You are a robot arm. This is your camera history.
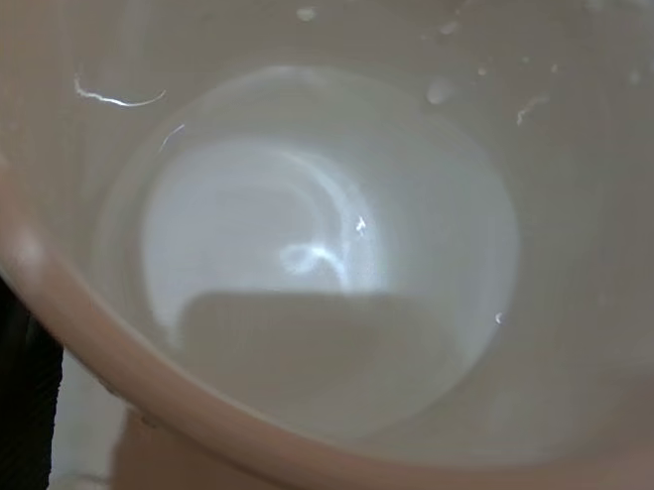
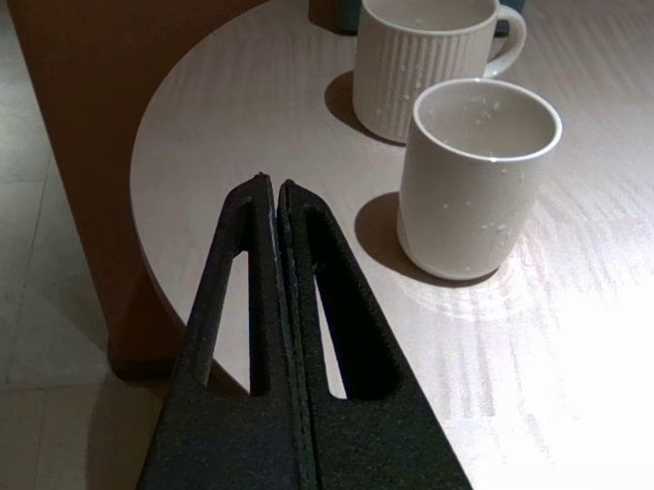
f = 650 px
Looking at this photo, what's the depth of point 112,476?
104.2 centimeters
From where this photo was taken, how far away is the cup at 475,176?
35.4 centimeters
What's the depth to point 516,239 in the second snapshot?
41.0 centimeters
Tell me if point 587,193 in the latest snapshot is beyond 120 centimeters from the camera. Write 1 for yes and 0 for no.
0
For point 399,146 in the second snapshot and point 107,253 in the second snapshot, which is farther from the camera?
point 107,253 in the second snapshot
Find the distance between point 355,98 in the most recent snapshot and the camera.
51.7 centimeters
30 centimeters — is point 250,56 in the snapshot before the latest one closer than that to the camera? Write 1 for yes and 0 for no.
1
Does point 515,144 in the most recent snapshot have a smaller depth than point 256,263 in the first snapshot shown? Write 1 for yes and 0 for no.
0
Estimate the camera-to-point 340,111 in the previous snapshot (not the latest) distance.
13.3 centimeters
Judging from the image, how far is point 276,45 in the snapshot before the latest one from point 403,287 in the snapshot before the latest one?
5.4 centimeters
